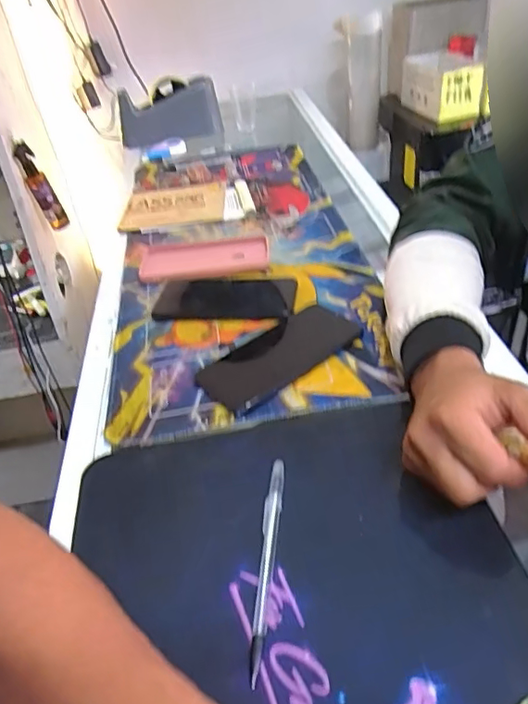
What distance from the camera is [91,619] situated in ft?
0.908

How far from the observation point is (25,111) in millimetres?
949

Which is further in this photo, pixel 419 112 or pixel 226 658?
pixel 419 112

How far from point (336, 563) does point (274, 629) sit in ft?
0.192

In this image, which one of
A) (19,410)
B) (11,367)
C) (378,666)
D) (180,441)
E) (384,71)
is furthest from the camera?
(19,410)

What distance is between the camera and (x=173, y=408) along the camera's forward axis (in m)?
0.489

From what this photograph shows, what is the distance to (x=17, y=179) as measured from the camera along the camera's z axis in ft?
2.988

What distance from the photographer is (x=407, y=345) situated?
46.1 cm

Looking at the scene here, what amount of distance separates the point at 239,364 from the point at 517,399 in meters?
0.255

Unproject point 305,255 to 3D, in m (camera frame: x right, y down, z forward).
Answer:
(0.051, -0.120, 0.677)

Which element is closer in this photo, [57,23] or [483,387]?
[483,387]

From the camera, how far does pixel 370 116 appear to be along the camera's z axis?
1312mm

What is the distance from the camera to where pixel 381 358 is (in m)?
0.512

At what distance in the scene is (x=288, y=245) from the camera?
2.325ft

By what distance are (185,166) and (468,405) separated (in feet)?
2.387

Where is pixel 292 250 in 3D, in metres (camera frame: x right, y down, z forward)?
(0.036, -0.129, 0.696)

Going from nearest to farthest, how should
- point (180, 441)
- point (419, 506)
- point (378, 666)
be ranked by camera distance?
point (378, 666)
point (419, 506)
point (180, 441)

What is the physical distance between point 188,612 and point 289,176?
0.703m

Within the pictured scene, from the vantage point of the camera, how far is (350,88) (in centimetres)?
122.7

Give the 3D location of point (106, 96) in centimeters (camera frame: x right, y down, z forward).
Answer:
(-33.0, -53.6, 115.1)

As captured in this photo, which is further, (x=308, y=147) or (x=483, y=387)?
(x=308, y=147)

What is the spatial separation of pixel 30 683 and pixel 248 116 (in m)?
1.095

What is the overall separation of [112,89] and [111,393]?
849 mm
